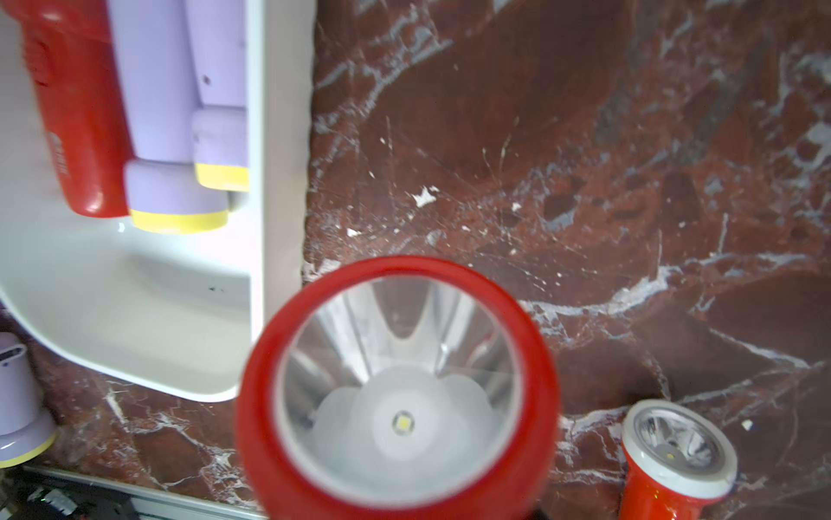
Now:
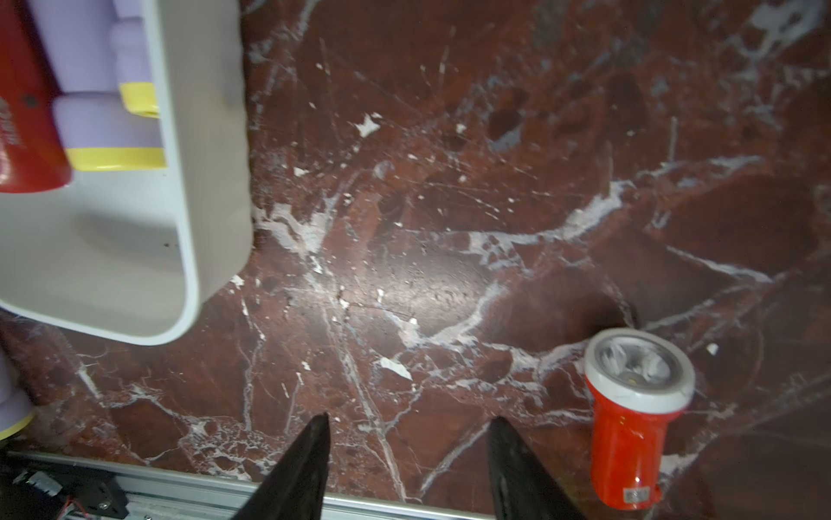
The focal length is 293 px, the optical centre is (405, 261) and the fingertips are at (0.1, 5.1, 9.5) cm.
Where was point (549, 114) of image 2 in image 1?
[604, 201]
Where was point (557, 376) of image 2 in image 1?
[590, 438]
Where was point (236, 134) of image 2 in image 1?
[300, 201]
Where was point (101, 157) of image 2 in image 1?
[158, 221]
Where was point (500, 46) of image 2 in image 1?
[561, 138]
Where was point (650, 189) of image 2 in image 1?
[697, 275]
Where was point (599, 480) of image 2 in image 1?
out of view
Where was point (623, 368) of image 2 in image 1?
[662, 442]
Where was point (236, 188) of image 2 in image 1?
[296, 251]
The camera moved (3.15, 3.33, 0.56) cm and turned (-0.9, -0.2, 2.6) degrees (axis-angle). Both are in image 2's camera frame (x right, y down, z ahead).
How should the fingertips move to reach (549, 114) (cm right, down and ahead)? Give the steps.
Match in image 1: (604, 201)
Lens distortion: small
Without the rotation = (604, 201) rotated by (0.9, 0.2, -2.6) degrees = (603, 187)
Shift in y = 187 - 114 = 73 px
Pixels from centre = 187 - 261 = -74 px
Depth = (focal length × move down - pixels from centre × move ahead) / shift = (293 × 3.33 - (-74) × 0.56) / 73 = (975.69 - (-41.44)) / 73 = 1017.13 / 73 = 13.9 cm
Right of the camera ≈ 6.9 cm
Down from the camera ≈ -6.6 cm
From the fingertips = (right, down, depth) - fingertips = (6.9, -6.6, 13.9) - (0.1, 5.1, 9.5) = (6.8, -11.7, 4.4) cm
Would the fingertips close on that exact spot? no
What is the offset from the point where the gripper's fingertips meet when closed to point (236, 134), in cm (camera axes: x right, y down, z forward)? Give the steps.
Match in image 1: (300, 201)
Lens distortion: small
Without the rotation = (300, 201) rotated by (0.9, 0.2, -2.6) degrees = (298, 201)
Shift in y = 201 - 134 = 67 px
Pixels from centre = 201 - 261 = -60 px
Depth = (focal length × move down - pixels from centre × move ahead) / shift = (293 × 3.33 - (-60) × 0.56) / 67 = (975.69 - (-33.6)) / 67 = 1009.29 / 67 = 15.1 cm
Right of the camera ≈ -8.7 cm
Down from the camera ≈ -6.1 cm
From the fingertips = (right, down, depth) - fingertips = (-8.7, -6.1, 15.1) - (0.1, 5.1, 9.5) = (-8.8, -11.2, 5.6) cm
Would the fingertips close on that exact spot? no
